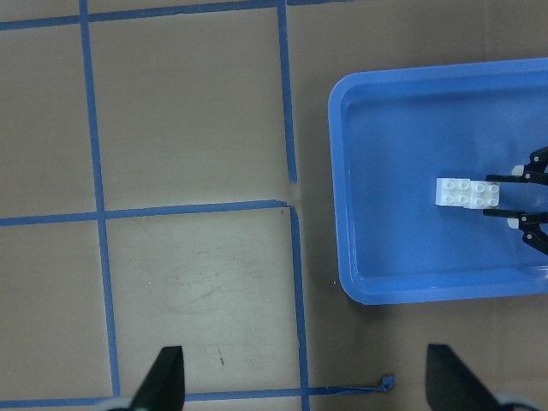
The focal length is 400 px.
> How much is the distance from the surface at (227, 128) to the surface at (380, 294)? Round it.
0.27 m
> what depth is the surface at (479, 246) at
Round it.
0.48 m
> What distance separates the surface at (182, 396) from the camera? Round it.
0.14 m
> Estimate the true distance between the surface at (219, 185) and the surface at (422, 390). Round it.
0.36 m
